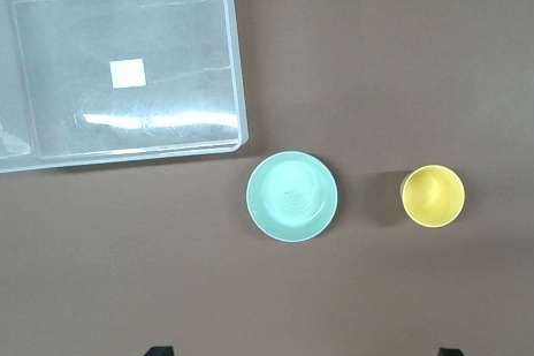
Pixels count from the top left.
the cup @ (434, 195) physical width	3 inches
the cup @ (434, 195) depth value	24 inches
